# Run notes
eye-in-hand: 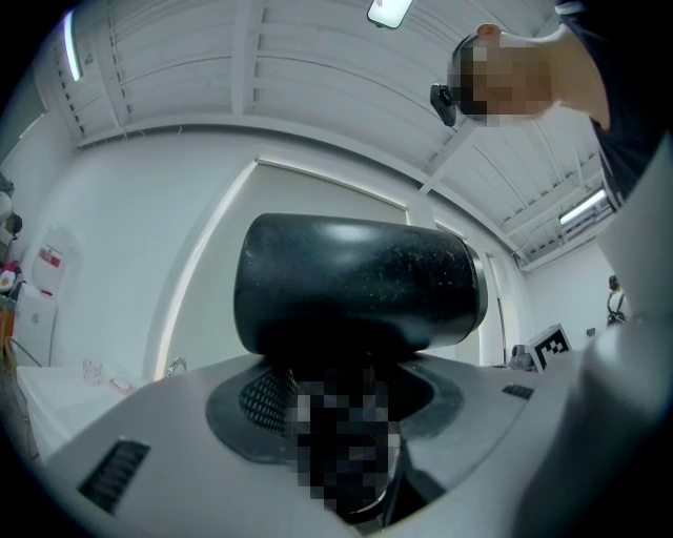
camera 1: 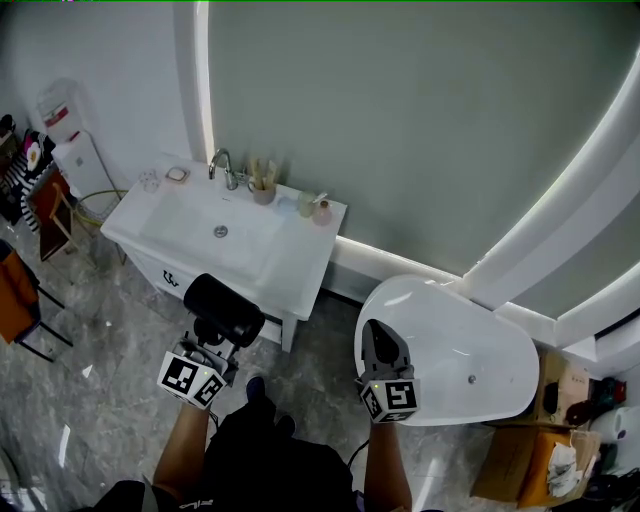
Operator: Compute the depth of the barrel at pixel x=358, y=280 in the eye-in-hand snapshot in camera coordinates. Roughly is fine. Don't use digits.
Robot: seventy-three millimetres
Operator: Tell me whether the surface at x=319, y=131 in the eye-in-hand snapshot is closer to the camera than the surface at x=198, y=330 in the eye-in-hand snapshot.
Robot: no
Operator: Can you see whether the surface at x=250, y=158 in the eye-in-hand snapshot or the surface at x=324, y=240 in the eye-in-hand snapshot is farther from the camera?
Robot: the surface at x=250, y=158 in the eye-in-hand snapshot
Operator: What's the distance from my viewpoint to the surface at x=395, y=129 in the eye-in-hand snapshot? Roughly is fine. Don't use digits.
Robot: one thousand one hundred seventy millimetres
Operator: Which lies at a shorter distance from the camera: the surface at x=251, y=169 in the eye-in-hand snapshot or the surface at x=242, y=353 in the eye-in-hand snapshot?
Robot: the surface at x=242, y=353 in the eye-in-hand snapshot
